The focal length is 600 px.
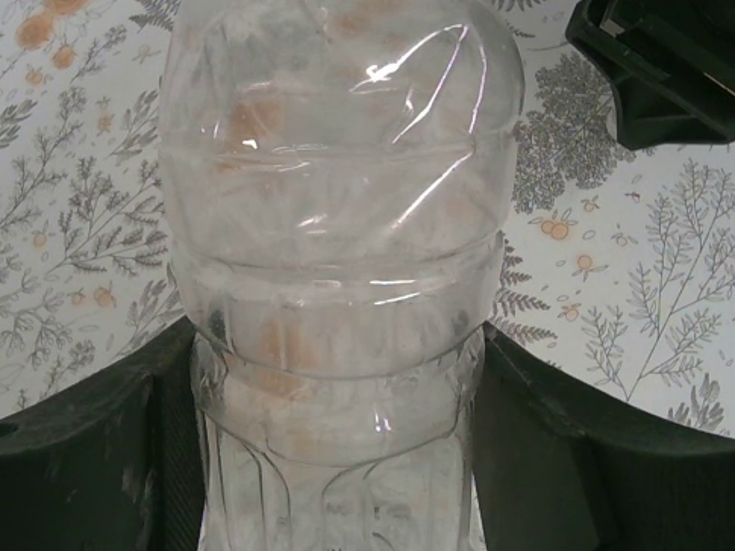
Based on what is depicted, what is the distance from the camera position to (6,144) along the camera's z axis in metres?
0.43

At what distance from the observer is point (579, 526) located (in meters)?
0.07

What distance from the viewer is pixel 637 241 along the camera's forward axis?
37.4 centimetres

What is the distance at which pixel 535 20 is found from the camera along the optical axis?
409 millimetres

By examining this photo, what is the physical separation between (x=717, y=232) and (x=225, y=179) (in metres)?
0.36

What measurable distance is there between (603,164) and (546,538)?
1.131 feet

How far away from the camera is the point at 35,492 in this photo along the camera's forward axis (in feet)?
0.20

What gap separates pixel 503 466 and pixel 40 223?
0.41 m

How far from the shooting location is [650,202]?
378 mm

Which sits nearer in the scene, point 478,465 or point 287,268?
point 287,268

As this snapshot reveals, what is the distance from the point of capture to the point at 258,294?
98 mm

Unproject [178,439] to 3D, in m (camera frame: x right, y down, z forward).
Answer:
(-0.036, 0.031, 0.111)

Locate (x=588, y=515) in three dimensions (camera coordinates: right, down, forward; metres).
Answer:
(0.024, 0.026, 0.068)

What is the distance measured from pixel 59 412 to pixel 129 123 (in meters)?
0.39

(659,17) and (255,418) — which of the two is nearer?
(255,418)

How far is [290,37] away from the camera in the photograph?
0.09 m

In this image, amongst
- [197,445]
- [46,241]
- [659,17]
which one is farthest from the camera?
[46,241]
